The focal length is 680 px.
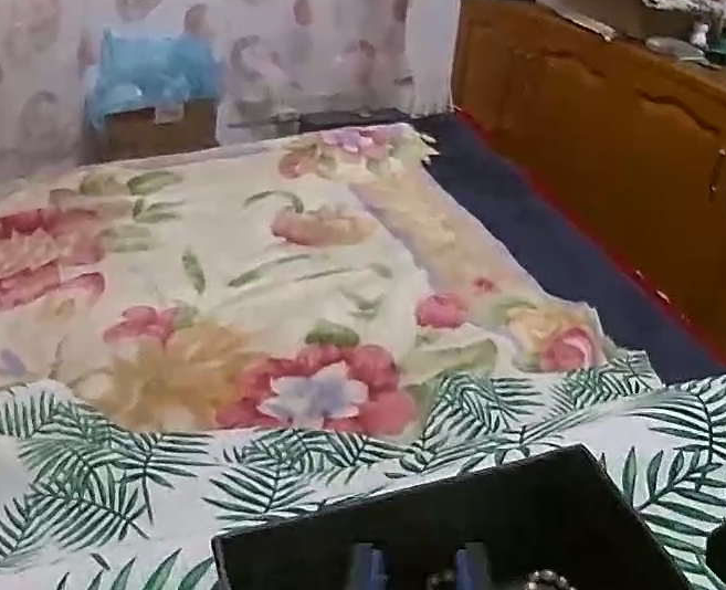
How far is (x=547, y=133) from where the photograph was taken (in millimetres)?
1843

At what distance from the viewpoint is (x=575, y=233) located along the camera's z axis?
43.38 inches

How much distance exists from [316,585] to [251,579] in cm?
2.4

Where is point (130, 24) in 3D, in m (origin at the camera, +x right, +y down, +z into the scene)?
(-0.660, -0.779, 1.749)

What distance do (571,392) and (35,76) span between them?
65.81 inches

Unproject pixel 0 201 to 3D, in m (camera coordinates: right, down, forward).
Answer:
(-0.644, -0.185, 1.086)

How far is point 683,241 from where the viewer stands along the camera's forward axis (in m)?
1.454

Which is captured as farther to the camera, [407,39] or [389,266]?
[407,39]

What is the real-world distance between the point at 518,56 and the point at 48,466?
5.875ft

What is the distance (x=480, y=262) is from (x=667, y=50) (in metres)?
0.929

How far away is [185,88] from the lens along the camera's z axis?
5.861 feet

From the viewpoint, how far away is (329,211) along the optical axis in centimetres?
110.9

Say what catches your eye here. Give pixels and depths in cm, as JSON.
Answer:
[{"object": "floral cover", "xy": [157, 285], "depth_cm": 90.4}, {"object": "black open box", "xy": [564, 516], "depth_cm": 22.1}]

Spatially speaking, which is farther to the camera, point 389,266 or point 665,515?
point 389,266

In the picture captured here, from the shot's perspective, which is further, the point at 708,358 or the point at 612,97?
the point at 612,97

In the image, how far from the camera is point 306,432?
650mm

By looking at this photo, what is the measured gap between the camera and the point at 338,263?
969 mm

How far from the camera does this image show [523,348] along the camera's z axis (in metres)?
0.812
